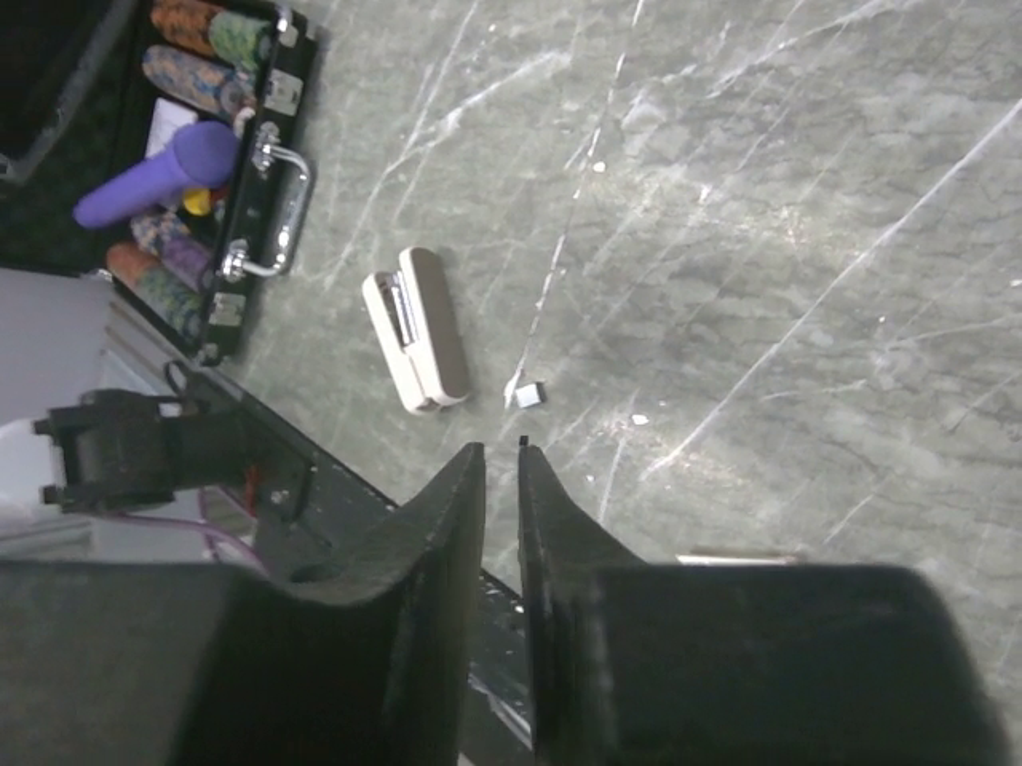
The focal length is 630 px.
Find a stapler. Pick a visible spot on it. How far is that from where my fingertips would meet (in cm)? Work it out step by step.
Where the fingertips would meet: pixel (500, 457), depth: about 14.9 cm
Stapler: pixel (409, 304), depth: about 40.1 cm
Ahead = object depth - fingertip depth = 40.1 - 14.9 = 25.2 cm
Right of the fingertips: about -6.7 cm
Down from the fingertips: about -6.7 cm
Distance = sqrt(ahead^2 + right^2 + down^2) = sqrt(25.2^2 + (-6.7)^2 + (-6.7)^2) = 26.9 cm
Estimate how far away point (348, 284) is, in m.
0.474
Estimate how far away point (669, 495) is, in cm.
32.8
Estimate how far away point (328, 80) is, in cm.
48.7
